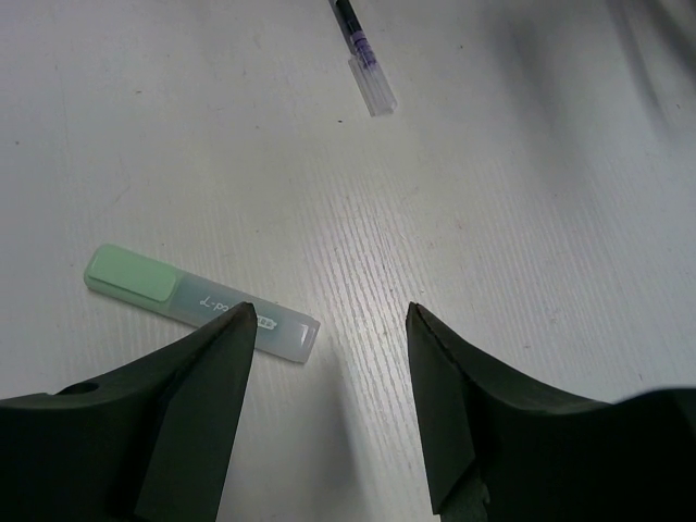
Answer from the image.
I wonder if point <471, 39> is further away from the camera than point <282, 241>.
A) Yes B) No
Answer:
A) Yes
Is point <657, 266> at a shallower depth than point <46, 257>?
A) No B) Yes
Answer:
A) No
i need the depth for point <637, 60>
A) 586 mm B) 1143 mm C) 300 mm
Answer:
C) 300 mm
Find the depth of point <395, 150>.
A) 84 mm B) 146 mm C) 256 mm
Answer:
C) 256 mm
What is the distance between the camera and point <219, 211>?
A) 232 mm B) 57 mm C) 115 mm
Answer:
A) 232 mm
